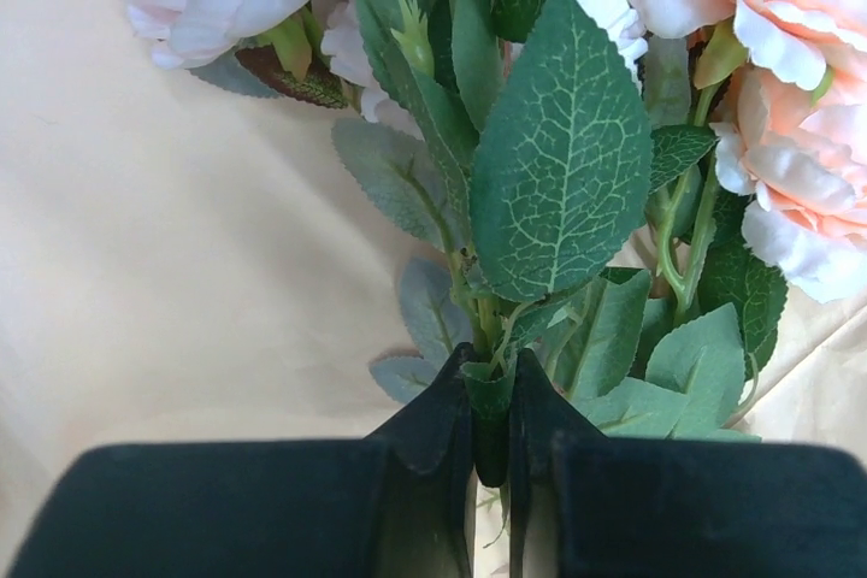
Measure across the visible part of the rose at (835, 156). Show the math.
Physical span ≈ 5.2 cm
Endpoints: (835, 76), (835, 298)
Span in pixels = 298 - 76 = 222 px
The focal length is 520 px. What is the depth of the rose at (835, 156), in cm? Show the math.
Depth = focal length · physical span / span in pixels = 520 · 5.2 / 222 = 12.2 cm
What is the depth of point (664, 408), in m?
0.161
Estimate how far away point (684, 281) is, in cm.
16.1
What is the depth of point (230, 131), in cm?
14.6
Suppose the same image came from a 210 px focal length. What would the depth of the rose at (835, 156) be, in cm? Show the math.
Depth = focal length · physical span / span in pixels = 210 · 5.2 / 222 = 4.9 cm
